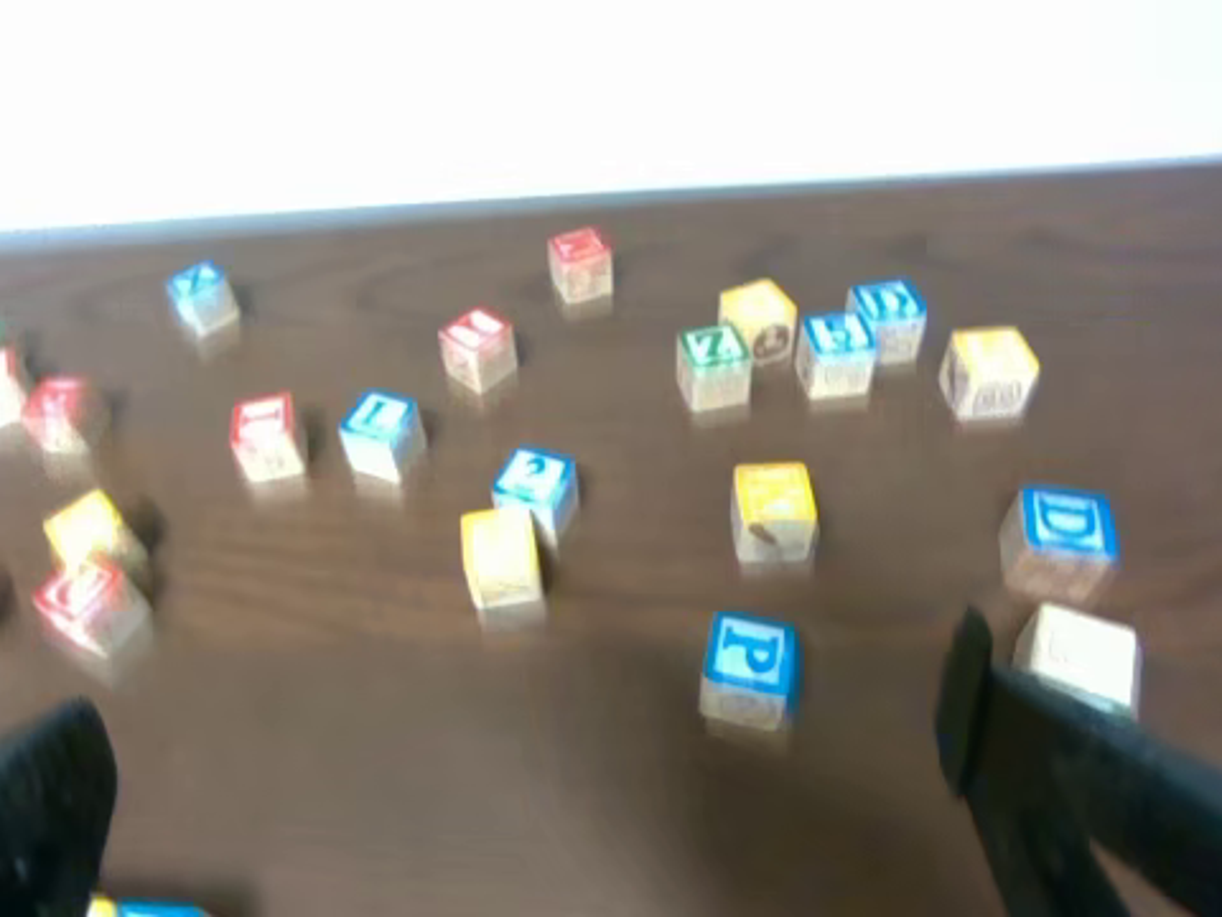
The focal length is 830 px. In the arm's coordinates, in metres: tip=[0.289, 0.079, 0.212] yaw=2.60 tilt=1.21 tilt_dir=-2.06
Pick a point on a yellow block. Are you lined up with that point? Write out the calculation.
Yellow block: at (770, 485)
Where the gripper would land if lowered vertically: below the image
Offset right in the image ≈ 0.084 m
Offset up in the image ≈ 0.196 m
Image right, in the arm's axes = (cos(yaw), sin(yaw)) = (cos(2.60), sin(2.60)) = (-0.857, 0.516)
Image up, in the arm's axes = (-sin(yaw), cos(yaw)) = (-0.516, -0.857)
Move = offset right * image right + offset up * image up = 0.084 * (-0.857, 0.516) + 0.196 * (-0.516, -0.857) = (-0.173, -0.125) m
Goal = tip + move = (0.289, 0.079) + (-0.173, -0.125) = (0.116, -0.046) m
Length of the move = sqrt((-0.173)^2 + (-0.125)^2) = 0.213 m
Lined up (within 0.02 m)? 0.213 >= 0.02, so no
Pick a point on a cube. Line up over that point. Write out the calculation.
Cube: at (754, 648)
Where the gripper would land if lowered vertically: below the image
Offset right in the image ≈ 0.064 m
Offset up in the image ≈ 0.121 m
Image right, in the arm's axes = (cos(yaw), sin(yaw)) = (cos(2.60), sin(2.60)) = (-0.857, 0.516)
Image up, in the arm's axes = (-sin(yaw), cos(yaw)) = (-0.516, -0.857)
Move = offset right * image right + offset up * image up = 0.064 * (-0.857, 0.516) + 0.121 * (-0.516, -0.857) = (-0.117, -0.071) m
Goal = tip + move = (0.289, 0.079) + (-0.117, -0.071) = (0.172, 0.008) m
Length of the move = sqrt((-0.117)^2 + (-0.071)^2) = 0.137 m
Lined up before moving (within 0.02 m)? 0.137 >= 0.02, so no
